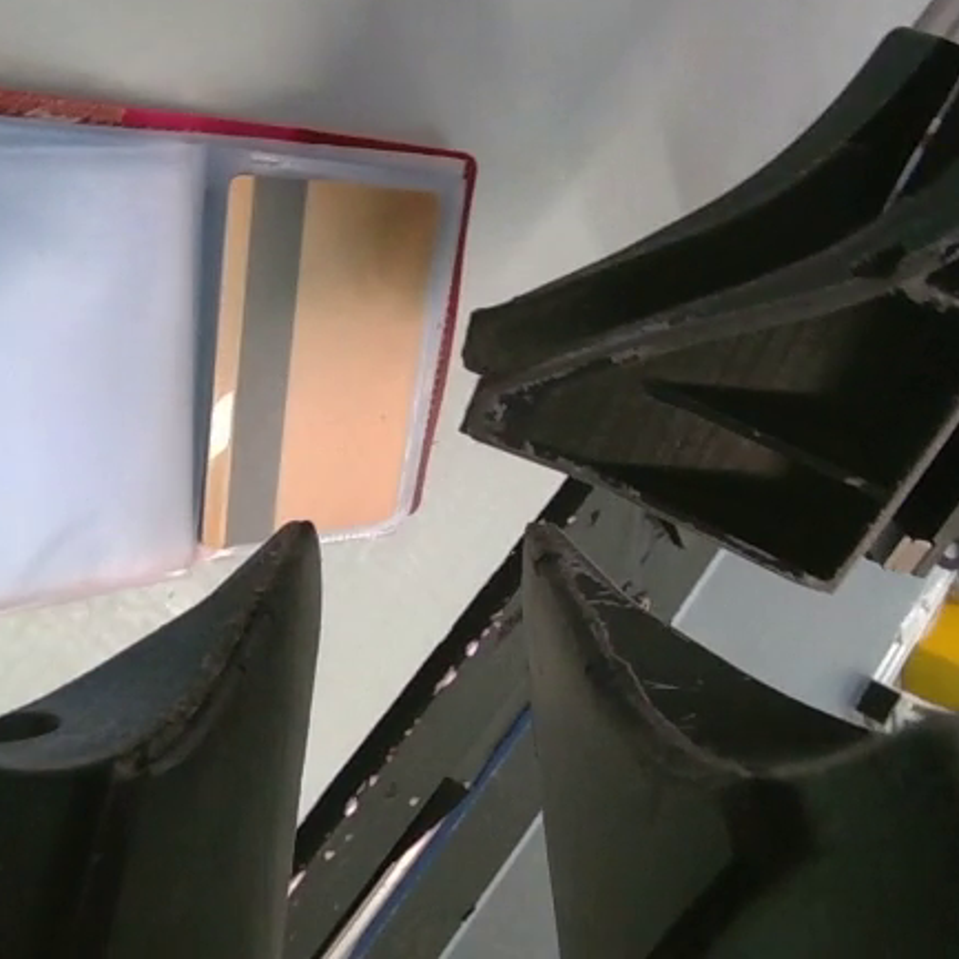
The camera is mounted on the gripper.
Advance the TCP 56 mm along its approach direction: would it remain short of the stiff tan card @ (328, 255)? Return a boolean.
True
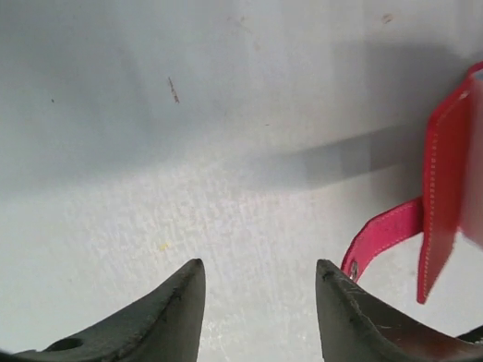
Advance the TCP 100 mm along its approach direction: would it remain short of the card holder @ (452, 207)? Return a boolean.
False
